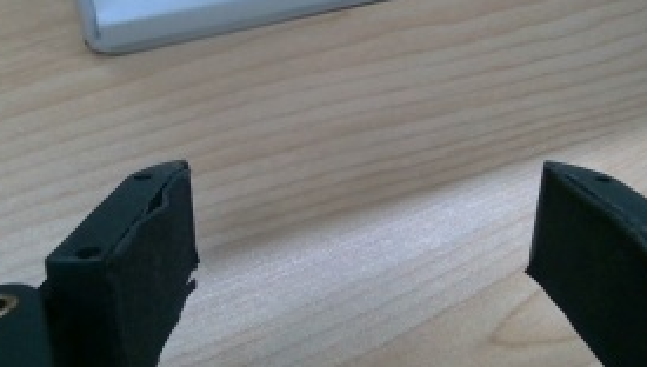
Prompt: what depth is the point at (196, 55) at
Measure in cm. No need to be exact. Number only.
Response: 18

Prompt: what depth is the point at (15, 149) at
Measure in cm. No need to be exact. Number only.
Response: 15

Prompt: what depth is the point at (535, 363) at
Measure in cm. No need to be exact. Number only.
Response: 13

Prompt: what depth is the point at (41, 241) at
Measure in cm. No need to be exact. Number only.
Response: 14

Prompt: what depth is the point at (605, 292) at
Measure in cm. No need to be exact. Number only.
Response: 8

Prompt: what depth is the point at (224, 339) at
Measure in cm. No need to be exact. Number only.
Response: 13

